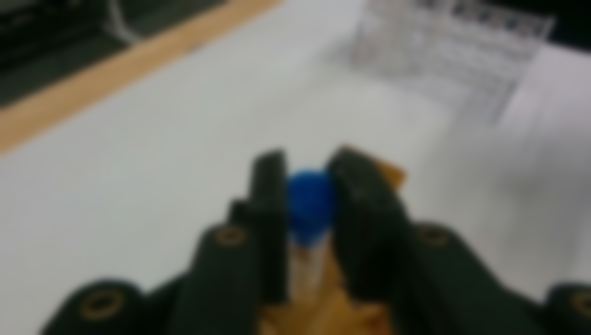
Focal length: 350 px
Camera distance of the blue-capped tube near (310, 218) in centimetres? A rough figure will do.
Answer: approx. 9 centimeters
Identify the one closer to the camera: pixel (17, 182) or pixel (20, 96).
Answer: pixel (17, 182)
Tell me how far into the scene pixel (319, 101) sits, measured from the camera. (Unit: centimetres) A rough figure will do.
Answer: approx. 35 centimeters
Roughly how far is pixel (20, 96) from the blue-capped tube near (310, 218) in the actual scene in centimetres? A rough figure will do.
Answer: approx. 163 centimeters
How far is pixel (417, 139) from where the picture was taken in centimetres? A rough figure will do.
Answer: approx. 32 centimeters
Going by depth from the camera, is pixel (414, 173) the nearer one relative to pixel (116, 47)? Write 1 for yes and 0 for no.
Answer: 1
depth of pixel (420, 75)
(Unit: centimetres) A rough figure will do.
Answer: approx. 37 centimeters
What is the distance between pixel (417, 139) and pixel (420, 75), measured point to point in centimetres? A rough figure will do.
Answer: approx. 8 centimeters
